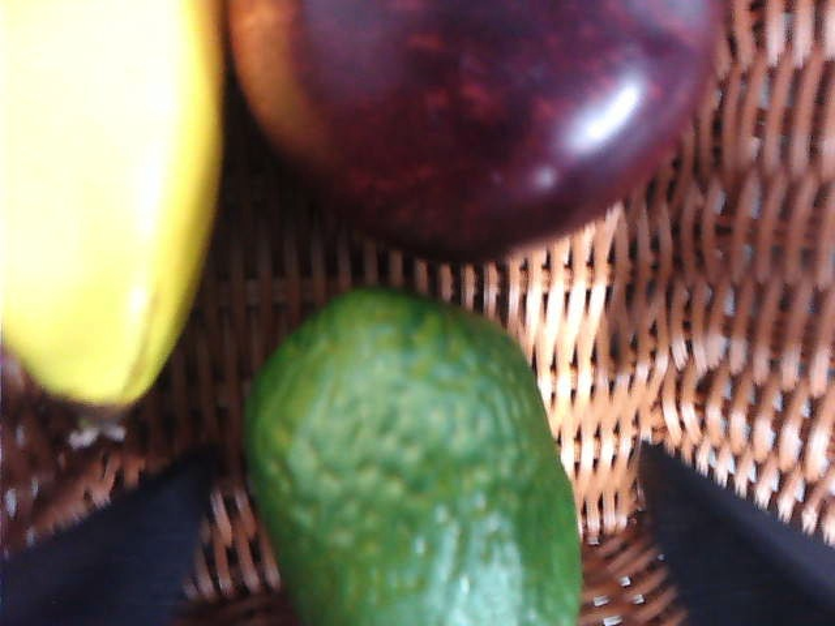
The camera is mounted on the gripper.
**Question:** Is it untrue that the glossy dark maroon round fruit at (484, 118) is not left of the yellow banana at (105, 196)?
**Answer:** no

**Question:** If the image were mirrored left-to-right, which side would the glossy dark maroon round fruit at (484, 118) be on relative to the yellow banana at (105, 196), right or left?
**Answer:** left

